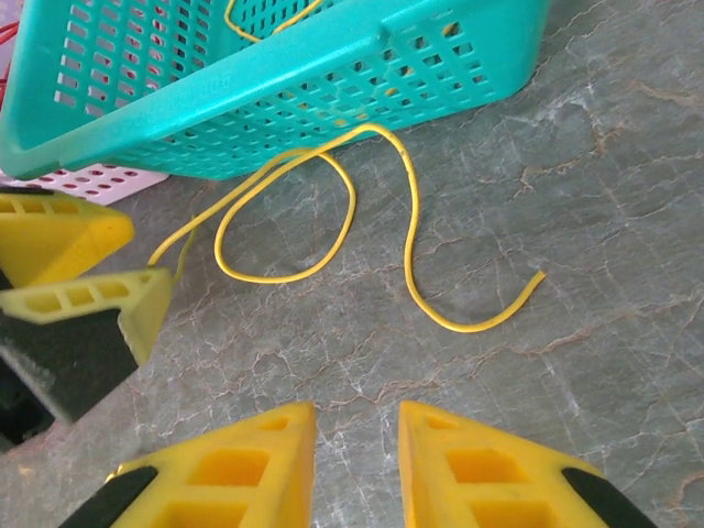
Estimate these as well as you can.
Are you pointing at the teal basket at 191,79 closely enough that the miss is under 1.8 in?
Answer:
no
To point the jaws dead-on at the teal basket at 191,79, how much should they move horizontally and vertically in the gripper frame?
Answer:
left: 2.0 in; up: 2.6 in
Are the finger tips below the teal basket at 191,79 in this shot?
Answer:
yes
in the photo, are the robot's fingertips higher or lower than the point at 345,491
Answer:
higher
